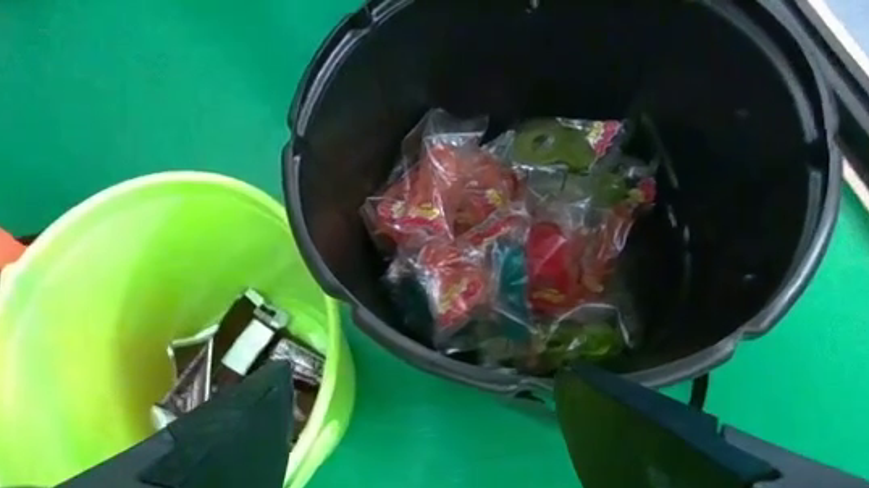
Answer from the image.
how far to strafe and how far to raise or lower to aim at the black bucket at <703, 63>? Right: 11.2 centimeters; up: 6.8 centimeters.
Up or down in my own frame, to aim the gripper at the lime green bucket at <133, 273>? Down.
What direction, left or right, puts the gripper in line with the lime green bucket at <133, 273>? Left.
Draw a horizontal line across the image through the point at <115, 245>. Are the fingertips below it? Yes.
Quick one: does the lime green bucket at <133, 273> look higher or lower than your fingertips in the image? Higher.
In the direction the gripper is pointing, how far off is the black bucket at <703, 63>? 12.3 centimeters.
